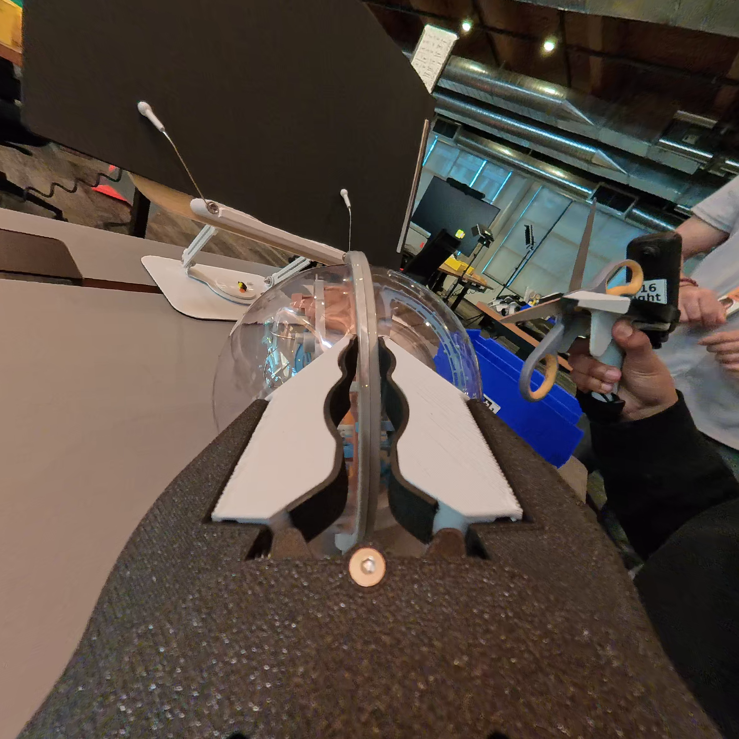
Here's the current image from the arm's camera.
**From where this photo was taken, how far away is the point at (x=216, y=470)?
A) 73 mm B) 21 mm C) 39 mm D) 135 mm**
A

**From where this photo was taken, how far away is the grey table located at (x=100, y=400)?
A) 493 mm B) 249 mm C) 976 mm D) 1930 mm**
B

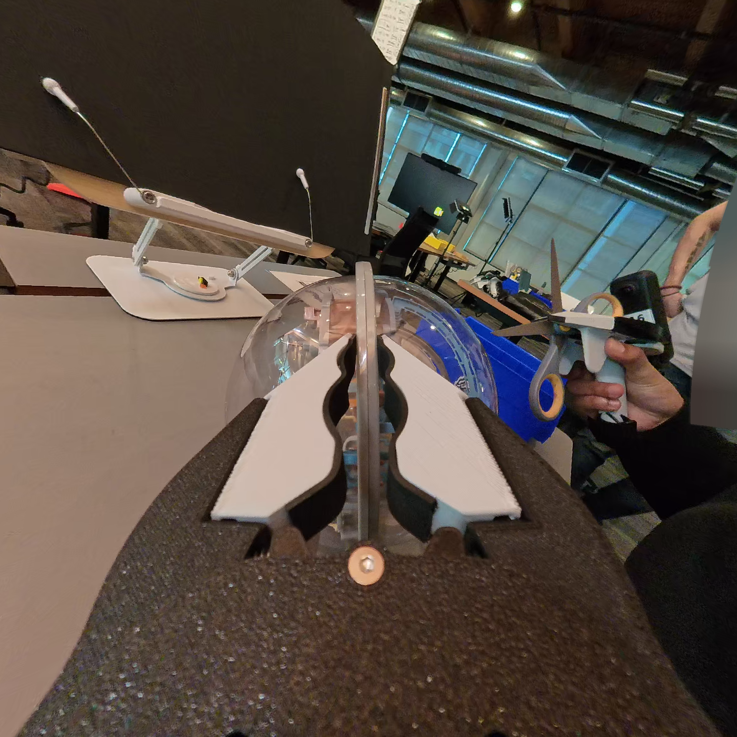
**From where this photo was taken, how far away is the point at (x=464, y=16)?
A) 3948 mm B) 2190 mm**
A

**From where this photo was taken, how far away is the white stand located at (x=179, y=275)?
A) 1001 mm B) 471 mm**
B

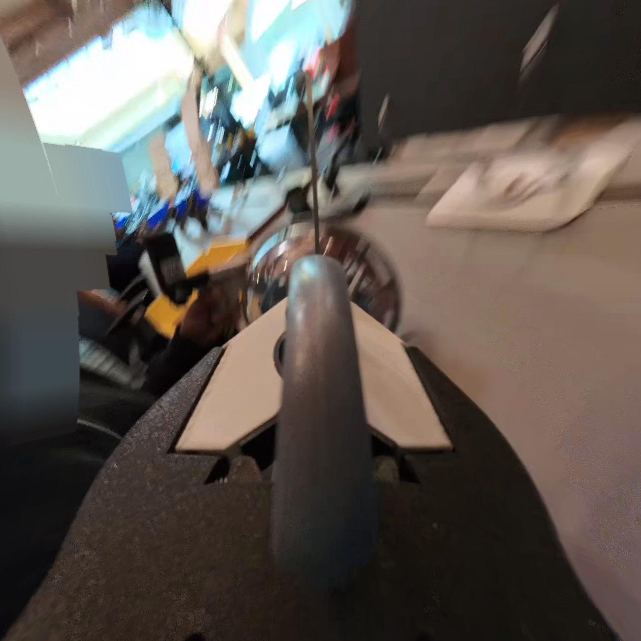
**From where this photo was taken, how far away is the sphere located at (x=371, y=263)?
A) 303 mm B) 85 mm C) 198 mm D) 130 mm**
A

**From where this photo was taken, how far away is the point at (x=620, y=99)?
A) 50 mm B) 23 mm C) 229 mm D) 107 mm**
C

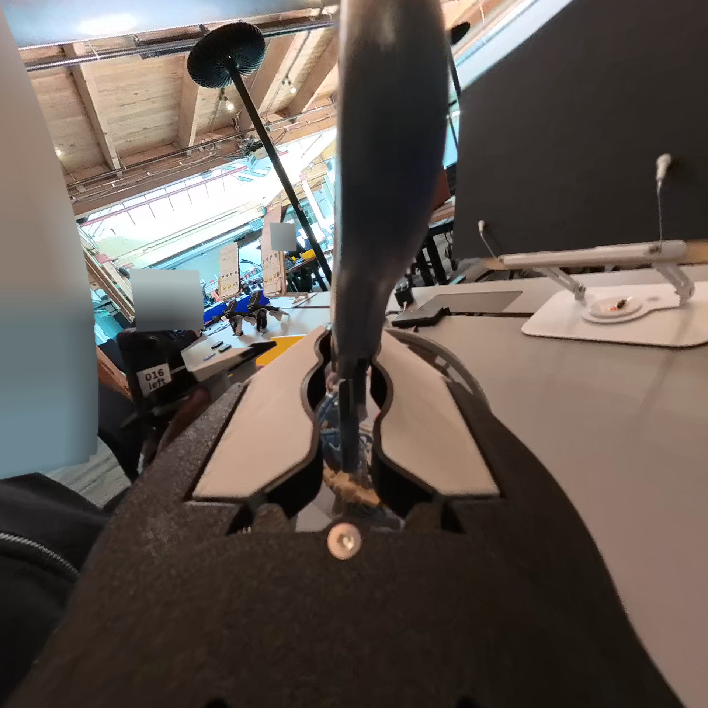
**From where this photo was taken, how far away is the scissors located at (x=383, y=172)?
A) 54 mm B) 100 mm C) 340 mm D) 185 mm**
A

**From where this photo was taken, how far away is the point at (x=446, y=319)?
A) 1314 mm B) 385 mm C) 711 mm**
C

